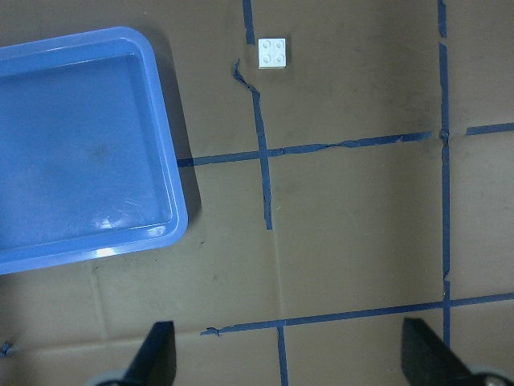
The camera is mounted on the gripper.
Lateral offset, tool tip to the rectangular blue plastic tray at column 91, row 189?
Answer:
The arm's lateral step to align the jaws with the rectangular blue plastic tray is 0.229 m left.
Give me the depth of the rectangular blue plastic tray.
Answer:
In this image, the depth of the rectangular blue plastic tray is roughly 0.484 m.
Give the vertical distance between the gripper's pointing direction and the rectangular blue plastic tray in the hand-mounted camera view.
Answer:
Measured in the wrist cam image, the rectangular blue plastic tray's vertical distance from the end effector's aim line is 0.026 m up.
